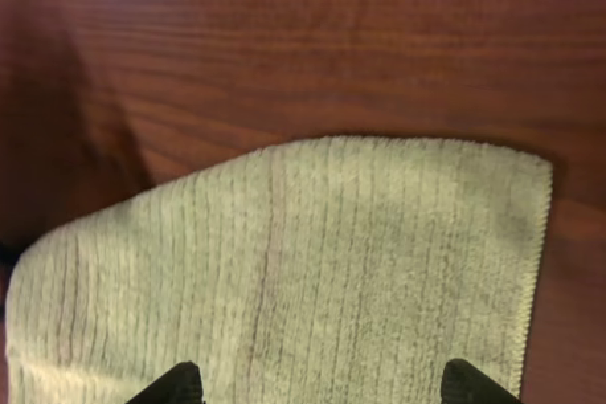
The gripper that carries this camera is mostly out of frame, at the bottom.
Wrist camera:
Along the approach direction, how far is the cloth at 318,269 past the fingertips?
Around 0.116 metres forward.
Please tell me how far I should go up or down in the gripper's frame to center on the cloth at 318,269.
You'd move 0.033 metres down.
